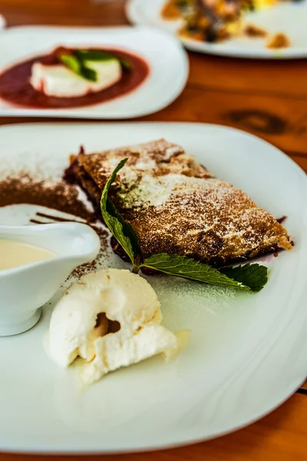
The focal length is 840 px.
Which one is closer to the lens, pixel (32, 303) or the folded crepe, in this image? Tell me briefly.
Pixel (32, 303), it seems.
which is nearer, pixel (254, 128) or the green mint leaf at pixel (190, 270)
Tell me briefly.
The green mint leaf at pixel (190, 270) is closer to the camera.
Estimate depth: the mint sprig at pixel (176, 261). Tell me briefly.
40.4 centimetres.
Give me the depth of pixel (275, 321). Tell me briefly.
Roughly 39.3 centimetres.
